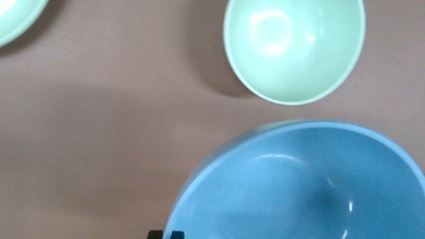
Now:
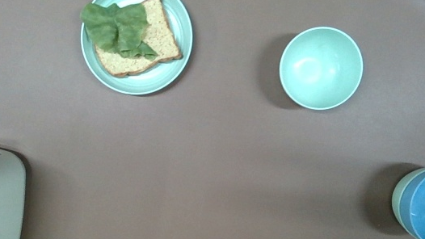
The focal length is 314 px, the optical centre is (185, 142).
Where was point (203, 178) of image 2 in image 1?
[88, 208]
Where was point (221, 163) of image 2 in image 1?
[120, 183]
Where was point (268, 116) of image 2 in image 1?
[201, 108]
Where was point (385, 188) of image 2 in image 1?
hidden
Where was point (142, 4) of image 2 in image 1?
out of view
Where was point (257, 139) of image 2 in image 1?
[181, 145]
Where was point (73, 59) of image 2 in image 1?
out of view
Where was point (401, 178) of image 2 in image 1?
hidden
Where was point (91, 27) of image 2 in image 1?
out of view
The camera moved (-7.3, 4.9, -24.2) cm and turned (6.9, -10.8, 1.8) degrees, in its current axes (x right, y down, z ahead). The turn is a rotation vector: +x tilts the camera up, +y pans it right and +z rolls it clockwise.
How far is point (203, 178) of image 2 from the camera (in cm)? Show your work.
Match in image 1: (88, 208)
Lens distortion: small
With the camera's turn undone = (88, 208) rotated by (-6.9, 10.8, -1.8) degrees = (151, 247)
Parallax in y = 247 − 178 = 69 px
Pixels from centre = 247 − 142 = 105 px
Depth = (focal length × move down − pixels from centre × move ahead) / parallax = (314 × 4.9 − 105 × (-24.2)) / 69 = (1538.6 − (-2541)) / 69 = 4079.6 / 69 = 59.1 cm
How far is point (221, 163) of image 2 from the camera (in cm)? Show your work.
Match in image 1: (120, 183)
Lens distortion: small
With the camera's turn undone = (120, 183) rotated by (-6.9, 10.8, -1.8) degrees = (181, 222)
Parallax in y = 222 − 163 = 59 px
Pixels from centre = 222 − 142 = 80 px
Depth = (focal length × move down − pixels from centre × move ahead) / parallax = (314 × 4.9 − 80 × (-24.2)) / 59 = (1538.6 − (-1936)) / 59 = 3474.6 / 59 = 58.9 cm
